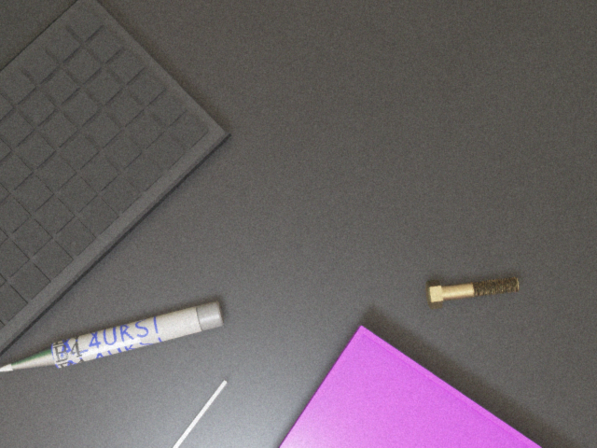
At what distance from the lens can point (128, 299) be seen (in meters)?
0.604

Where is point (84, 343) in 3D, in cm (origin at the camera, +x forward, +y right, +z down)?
(58.7, -13.0, 7.2)

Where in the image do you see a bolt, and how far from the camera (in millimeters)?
(466, 290), 588 millimeters

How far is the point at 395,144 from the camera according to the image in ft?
2.006

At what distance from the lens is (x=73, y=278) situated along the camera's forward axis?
23.34 inches

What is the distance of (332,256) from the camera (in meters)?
0.605

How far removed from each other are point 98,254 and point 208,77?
0.132m

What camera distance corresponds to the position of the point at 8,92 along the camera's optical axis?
1.976 feet

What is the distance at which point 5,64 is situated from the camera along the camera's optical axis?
0.622 meters

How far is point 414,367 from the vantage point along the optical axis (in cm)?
56.7

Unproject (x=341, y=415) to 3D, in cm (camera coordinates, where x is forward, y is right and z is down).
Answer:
(59.1, 2.7, 11.8)

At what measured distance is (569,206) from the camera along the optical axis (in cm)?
60.5

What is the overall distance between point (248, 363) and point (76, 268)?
12.1cm

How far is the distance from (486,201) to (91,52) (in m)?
0.266

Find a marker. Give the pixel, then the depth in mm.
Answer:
(123, 338), 586 mm

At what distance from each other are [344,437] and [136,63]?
0.872 ft
